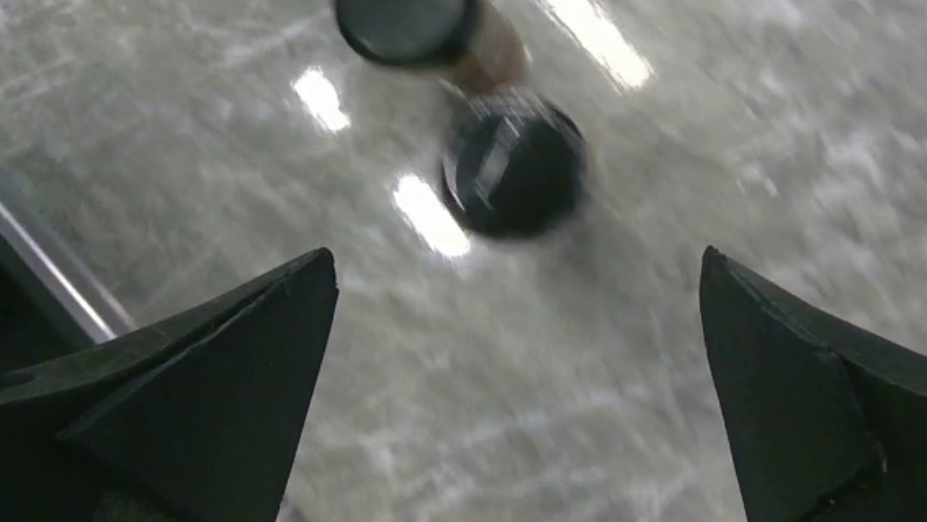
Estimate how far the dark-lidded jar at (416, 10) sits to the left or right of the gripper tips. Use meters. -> 0.027 meters left.
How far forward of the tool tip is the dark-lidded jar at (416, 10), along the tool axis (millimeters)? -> 65 millimeters.
